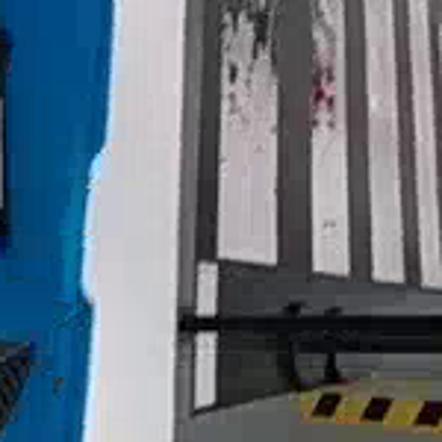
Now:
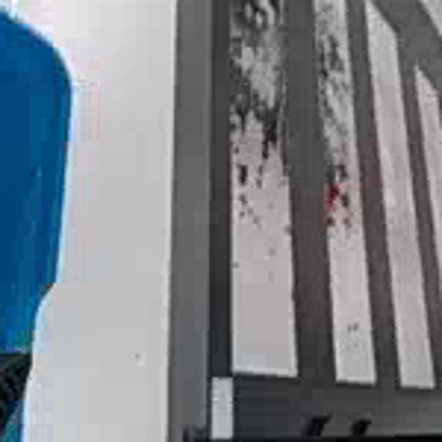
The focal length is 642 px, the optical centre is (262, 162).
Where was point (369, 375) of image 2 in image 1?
[344, 268]
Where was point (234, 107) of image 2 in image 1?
[226, 6]
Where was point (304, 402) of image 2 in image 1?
[282, 289]
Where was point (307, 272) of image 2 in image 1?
[291, 170]
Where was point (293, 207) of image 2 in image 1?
[280, 107]
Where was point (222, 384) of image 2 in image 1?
[208, 268]
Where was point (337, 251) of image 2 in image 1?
[320, 152]
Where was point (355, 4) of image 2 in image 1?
out of view
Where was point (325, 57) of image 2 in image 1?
out of view
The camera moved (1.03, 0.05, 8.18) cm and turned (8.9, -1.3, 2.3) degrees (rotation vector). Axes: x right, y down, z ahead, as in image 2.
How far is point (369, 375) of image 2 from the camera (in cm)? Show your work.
In image 1: (344, 268)
Lens distortion: small
With the camera's turn undone = (344, 268) rotated by (-8.9, 1.3, -2.3) degrees = (369, 371)
Disparity in y = 371 - 375 = -4 px, too small to triangulate
Estimated depth ≈ 265.5 cm
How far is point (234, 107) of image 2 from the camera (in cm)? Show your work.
In image 1: (226, 6)
Lens distortion: small
With the camera's turn undone = (226, 6) rotated by (-8.9, 1.3, -2.3) degrees = (237, 110)
Disparity in x = 237 - 234 = 3 px, too small to triangulate
Estimated depth ≈ 215.1 cm
